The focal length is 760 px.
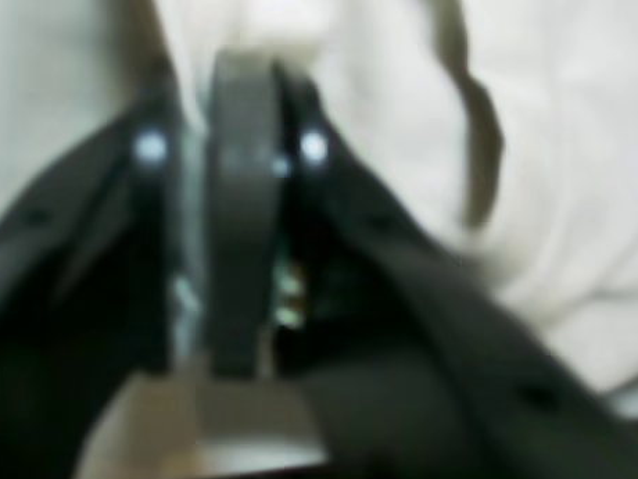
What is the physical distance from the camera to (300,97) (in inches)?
4.10

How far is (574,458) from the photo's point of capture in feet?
0.206

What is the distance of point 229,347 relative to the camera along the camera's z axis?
0.106 meters

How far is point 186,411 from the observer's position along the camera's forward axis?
0.549ft

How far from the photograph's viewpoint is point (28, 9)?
132 millimetres

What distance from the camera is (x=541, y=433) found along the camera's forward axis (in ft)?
0.211

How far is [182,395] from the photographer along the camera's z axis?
0.167m

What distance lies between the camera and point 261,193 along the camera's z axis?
0.322 ft
